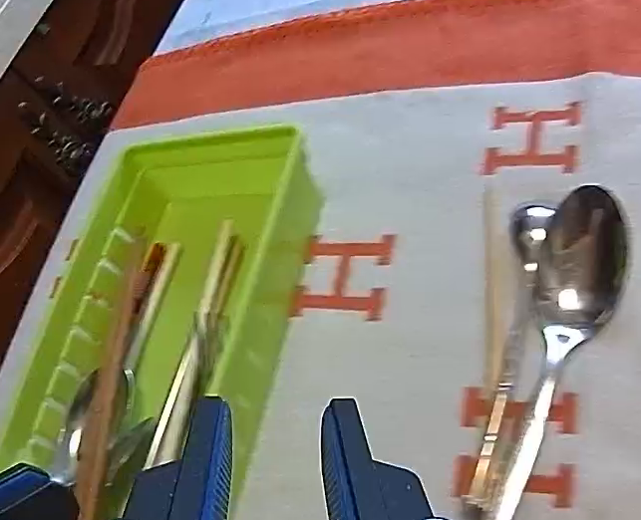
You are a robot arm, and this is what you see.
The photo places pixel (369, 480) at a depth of 3.8 in.
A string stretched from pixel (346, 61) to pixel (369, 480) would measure 13.9 in.
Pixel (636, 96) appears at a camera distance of 11.7 in.
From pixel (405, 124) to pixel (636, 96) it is 5.4 in.
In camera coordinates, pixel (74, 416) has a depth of 12.4 in.
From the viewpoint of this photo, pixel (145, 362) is 13.2 in away.
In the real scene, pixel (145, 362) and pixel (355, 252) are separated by 5.3 in, point to point.
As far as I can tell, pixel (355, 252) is 12.6 in from the camera.
